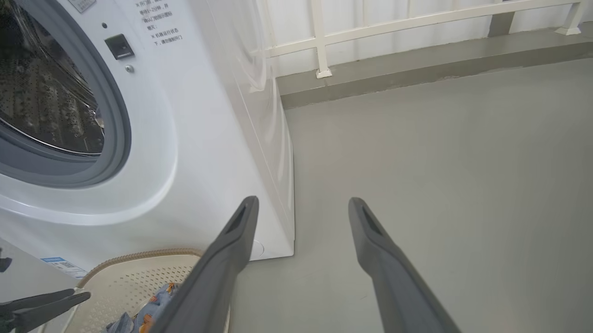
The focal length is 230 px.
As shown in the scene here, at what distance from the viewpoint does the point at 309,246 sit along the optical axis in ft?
1.624

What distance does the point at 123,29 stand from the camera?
0.703 feet

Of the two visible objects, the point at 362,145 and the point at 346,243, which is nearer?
the point at 346,243

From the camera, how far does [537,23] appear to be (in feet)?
3.128

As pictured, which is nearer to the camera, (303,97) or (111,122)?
(111,122)

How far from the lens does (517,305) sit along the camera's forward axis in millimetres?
332

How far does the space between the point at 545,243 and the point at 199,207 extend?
0.618 m

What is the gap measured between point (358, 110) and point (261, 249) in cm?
67.6

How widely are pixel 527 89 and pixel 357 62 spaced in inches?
25.55

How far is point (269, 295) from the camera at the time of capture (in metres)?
0.434

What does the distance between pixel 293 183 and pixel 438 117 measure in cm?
54.3

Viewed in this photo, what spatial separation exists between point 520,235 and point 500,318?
0.578 feet

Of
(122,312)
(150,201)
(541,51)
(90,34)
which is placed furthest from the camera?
(541,51)

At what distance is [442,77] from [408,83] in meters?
0.146

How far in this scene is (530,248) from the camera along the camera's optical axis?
15.33 inches

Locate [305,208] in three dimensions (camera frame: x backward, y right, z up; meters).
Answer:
(-0.579, 0.022, -0.111)

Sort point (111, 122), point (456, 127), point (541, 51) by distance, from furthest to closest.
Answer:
point (541, 51)
point (456, 127)
point (111, 122)

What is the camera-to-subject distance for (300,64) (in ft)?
3.254

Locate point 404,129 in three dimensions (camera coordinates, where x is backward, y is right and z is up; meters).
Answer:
(-0.750, 0.360, 0.119)

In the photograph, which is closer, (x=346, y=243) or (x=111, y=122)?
(x=111, y=122)

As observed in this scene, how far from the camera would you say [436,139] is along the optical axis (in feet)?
2.215

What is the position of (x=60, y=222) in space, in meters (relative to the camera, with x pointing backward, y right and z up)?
(-0.386, -0.425, -0.104)

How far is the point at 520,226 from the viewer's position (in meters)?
0.425
